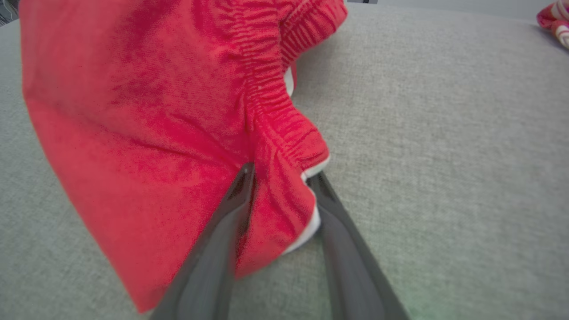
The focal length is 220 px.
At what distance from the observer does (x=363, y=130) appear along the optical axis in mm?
112

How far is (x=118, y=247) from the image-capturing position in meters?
0.090

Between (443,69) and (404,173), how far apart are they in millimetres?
91

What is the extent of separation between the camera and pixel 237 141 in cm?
10.7

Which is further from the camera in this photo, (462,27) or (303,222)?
(462,27)

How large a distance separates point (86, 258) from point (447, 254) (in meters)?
0.145

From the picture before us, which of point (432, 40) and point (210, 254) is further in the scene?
point (432, 40)

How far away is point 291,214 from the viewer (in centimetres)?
8.3

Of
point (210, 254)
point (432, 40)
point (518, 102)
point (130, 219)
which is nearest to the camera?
point (210, 254)

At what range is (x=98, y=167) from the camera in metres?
0.110

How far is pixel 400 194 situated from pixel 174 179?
0.338 ft

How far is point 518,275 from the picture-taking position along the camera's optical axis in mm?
71

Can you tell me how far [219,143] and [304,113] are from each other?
4.9cm

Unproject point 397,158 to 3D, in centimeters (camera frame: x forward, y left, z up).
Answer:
(10.1, -5.3, -0.1)

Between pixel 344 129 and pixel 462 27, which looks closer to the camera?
pixel 344 129

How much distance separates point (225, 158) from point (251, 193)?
0.027 metres

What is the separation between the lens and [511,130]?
10.6cm

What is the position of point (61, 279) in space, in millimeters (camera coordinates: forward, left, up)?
(85, 93, -52)

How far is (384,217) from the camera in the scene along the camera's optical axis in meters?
0.087

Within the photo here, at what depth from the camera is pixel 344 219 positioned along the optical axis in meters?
0.076

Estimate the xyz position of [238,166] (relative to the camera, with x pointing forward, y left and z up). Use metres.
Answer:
(0.106, 0.022, -0.005)

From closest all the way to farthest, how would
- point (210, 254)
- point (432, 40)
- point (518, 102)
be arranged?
1. point (210, 254)
2. point (518, 102)
3. point (432, 40)

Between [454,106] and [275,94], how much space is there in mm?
99
